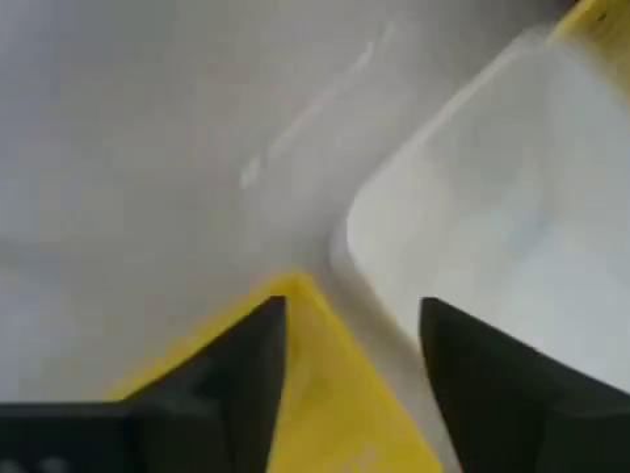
Prompt: From where the camera stands, is pixel (130, 209) or pixel (425, 351) closer? Return JSON.
Response: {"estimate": "pixel (425, 351)"}

Prompt: What is the depth value of pixel (145, 347)? (Unit: inches) Return JSON.
Response: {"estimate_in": 8.6}

Prompt: What's the distance to pixel (488, 189) from the camera position? (Unit: inches) Return JSON.
Response: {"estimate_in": 9.9}

Prompt: Depth comparison between pixel (281, 372) and pixel (521, 358): which is farther? Return JSON.
Response: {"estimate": "pixel (281, 372)"}

Prompt: Tell me if pixel (267, 180) is beyond 5 in from the camera. Return JSON.
Response: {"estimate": true}

Prompt: I need the actual distance from pixel (145, 347) to pixel (281, 372), not the on-screen one. (Unit: inches) Return JSON.
Response: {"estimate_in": 5.8}

